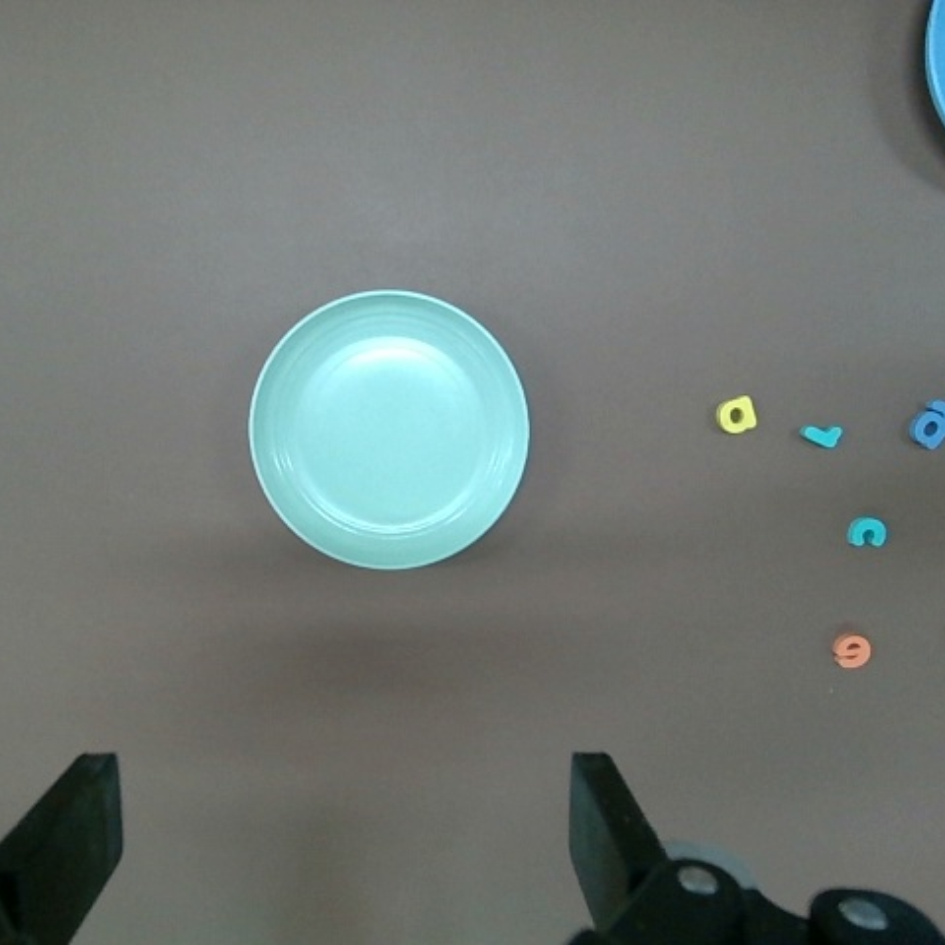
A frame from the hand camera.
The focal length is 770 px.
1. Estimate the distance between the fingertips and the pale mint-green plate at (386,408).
Distance is 15.9 inches.
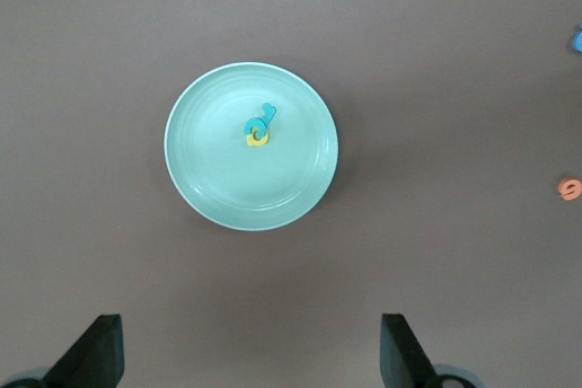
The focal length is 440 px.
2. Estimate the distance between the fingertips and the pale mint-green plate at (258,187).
Distance is 14.3 inches.
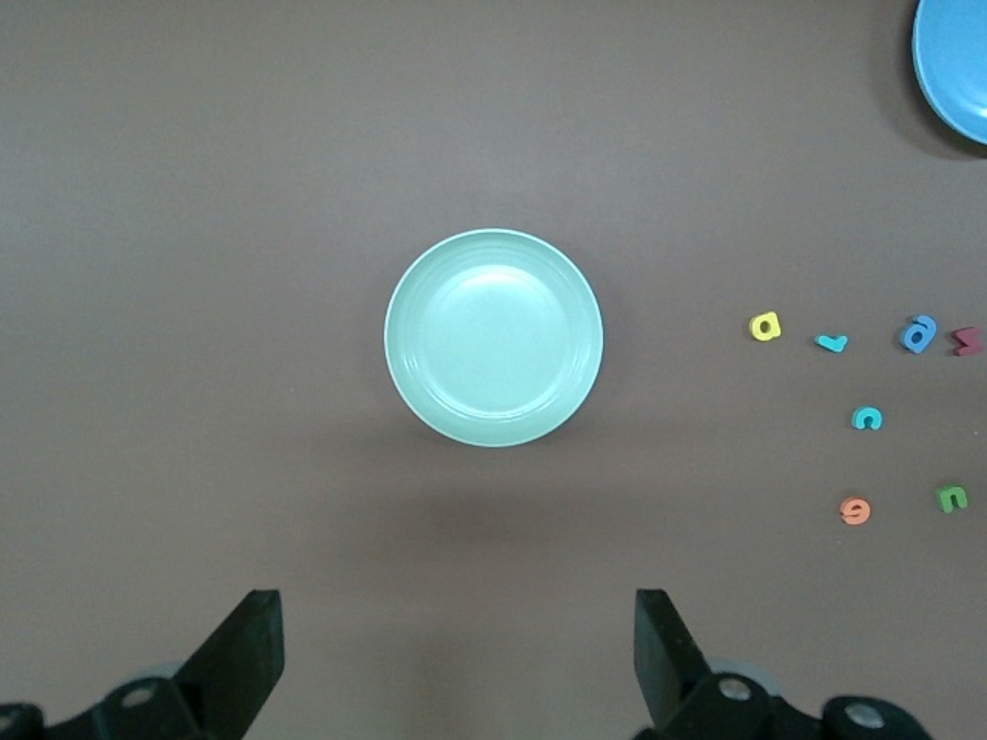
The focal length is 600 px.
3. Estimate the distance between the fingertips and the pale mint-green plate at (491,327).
Distance is 15.9 inches.
